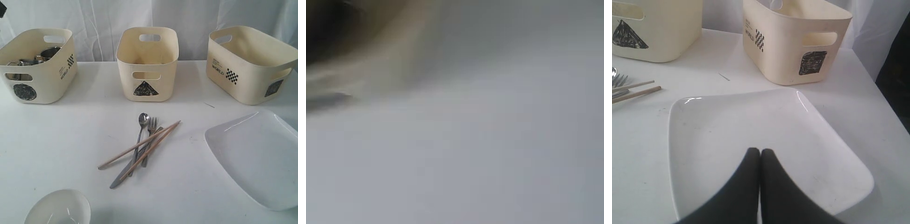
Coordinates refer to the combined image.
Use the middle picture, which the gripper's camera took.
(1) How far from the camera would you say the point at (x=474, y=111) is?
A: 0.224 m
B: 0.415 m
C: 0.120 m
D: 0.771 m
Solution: B
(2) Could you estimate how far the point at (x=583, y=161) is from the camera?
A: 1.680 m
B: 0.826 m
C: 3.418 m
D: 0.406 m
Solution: D
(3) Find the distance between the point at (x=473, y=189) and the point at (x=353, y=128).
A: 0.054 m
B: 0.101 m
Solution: B
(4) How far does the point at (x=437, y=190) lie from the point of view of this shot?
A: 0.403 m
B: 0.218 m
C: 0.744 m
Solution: A
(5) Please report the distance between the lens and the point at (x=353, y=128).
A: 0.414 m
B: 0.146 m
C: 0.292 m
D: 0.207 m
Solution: A
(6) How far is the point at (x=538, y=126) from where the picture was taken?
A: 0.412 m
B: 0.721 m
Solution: A
